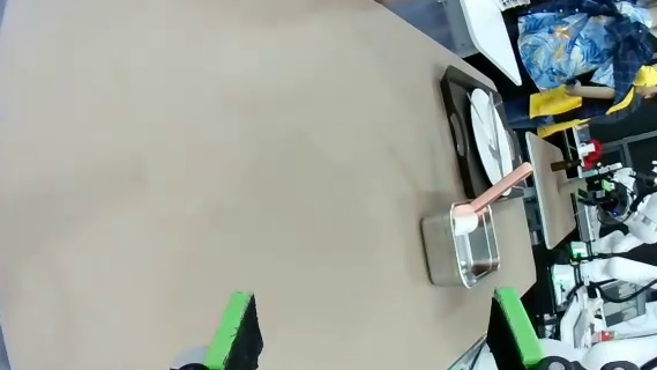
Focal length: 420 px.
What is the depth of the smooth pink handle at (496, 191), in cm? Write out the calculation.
Real span ≈ 11.1 cm
Edges: (472, 209), (530, 166)
Span in pixels = √((530 − 472)² + (209 − 166)²) = 72 px
Distance = focal length × real span / span in pixels = 420 × 11.1 / 72 = 64.8 cm
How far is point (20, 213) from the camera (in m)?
0.20
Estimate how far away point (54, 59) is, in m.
0.23
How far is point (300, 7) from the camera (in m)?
0.48
